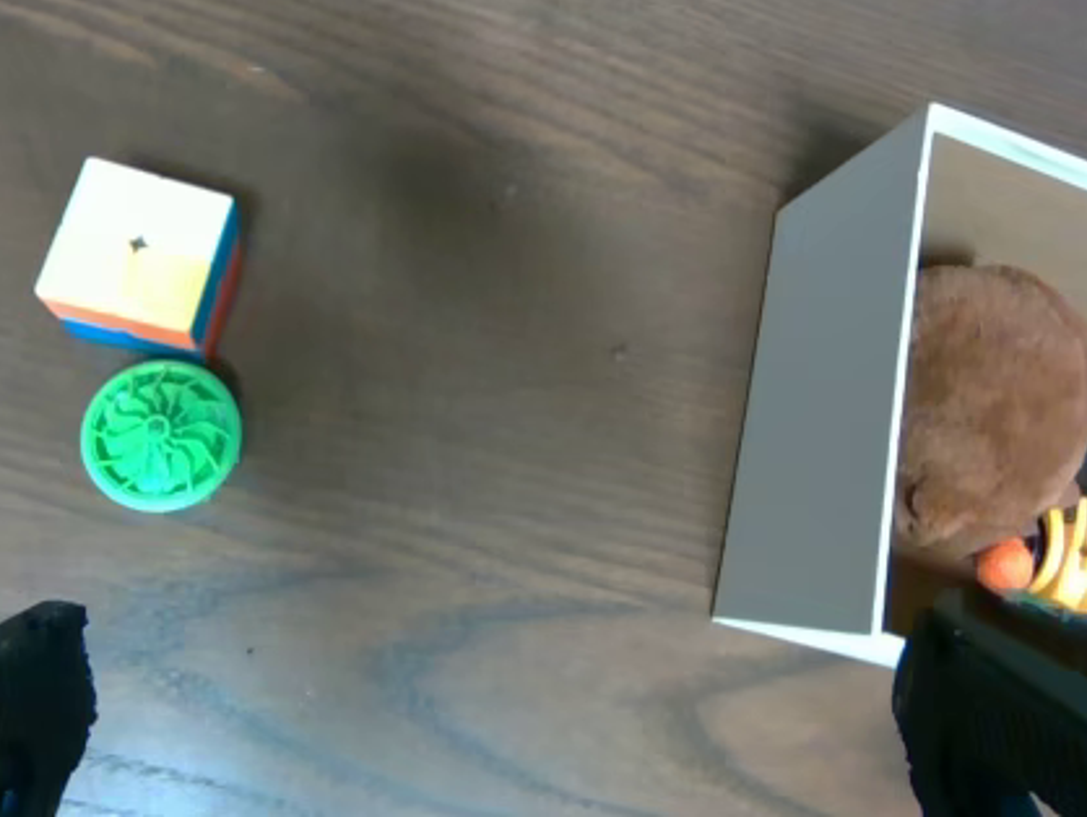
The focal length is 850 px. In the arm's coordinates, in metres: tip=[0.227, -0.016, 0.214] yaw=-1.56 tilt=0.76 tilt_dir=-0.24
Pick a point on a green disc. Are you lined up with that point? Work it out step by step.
Green disc: at (159, 417)
Spot straight below the gripper: (333, 603)
Error right in the image ~ -0.062 m
Error up in the image ~ 0.060 m
Image right, in the arm's axes = (cos(yaw), sin(yaw)) = (cos(-1.56), sin(-1.56)) = (0.011, -1.000)
Image up, in the arm's axes = (-sin(yaw), cos(yaw)) = (1.000, 0.011)
Move = error right * image right + error up * image up = -0.062 * (0.011, -1.000) + 0.060 * (1.000, 0.011) = (0.059, 0.063) m
Target = tip + move = (0.227, -0.016) + (0.059, 0.063) = (0.286, 0.047) m
Length of the move = sqrt(0.059**2 + 0.063**2) = 0.086 m
Lined up (within 0.02 m)? 0.086 >= 0.02, so no
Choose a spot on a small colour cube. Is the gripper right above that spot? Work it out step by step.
Small colour cube: at (139, 279)
Spot straight below the gripper: (333, 603)
Error right in the image ~ -0.071 m
Error up in the image ~ 0.100 m
Image right, in the arm's axes = (cos(yaw), sin(yaw)) = (cos(-1.56), sin(-1.56)) = (0.011, -1.000)
Image up, in the arm's axes = (-sin(yaw), cos(yaw)) = (1.000, 0.011)
Move = error right * image right + error up * image up = -0.071 * (0.011, -1.000) + 0.100 * (1.000, 0.011) = (0.099, 0.072) m
Target = tip + move = (0.227, -0.016) + (0.099, 0.072) = (0.326, 0.056) m
Length of the move = sqrt(0.099**2 + 0.072**2) = 0.122 m
Lined up (within 0.02 m)? 0.122 >= 0.02, so no
